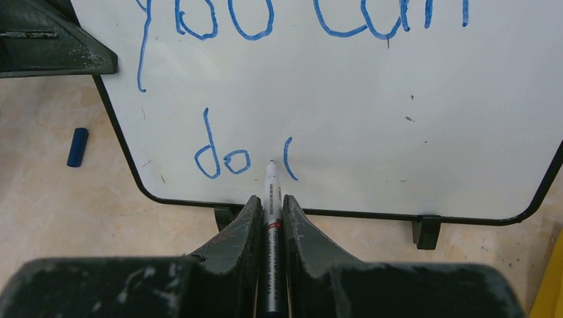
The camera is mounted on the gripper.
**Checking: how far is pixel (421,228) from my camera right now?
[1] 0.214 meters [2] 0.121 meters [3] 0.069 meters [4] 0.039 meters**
1

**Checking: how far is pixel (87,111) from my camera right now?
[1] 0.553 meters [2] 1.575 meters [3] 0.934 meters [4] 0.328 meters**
4

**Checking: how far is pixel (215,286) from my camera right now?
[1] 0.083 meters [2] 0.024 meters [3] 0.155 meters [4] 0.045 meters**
4

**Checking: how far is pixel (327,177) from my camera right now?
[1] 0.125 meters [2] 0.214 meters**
2

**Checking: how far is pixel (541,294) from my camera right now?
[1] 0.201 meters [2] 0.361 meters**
1

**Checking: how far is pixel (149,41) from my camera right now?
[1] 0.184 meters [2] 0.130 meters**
1

